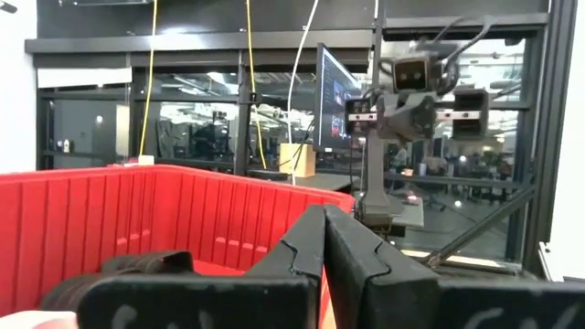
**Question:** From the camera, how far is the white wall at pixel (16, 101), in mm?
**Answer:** 4096 millimetres from the camera.

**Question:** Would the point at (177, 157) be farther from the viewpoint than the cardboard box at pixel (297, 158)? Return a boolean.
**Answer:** True

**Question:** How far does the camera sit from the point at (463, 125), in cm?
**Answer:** Its depth is about 37.5 centimetres.

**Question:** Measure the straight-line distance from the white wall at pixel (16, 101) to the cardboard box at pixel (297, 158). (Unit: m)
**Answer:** 4.789 metres or so.

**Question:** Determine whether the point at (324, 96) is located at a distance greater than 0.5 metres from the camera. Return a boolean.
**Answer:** True

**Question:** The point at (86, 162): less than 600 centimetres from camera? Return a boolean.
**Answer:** True

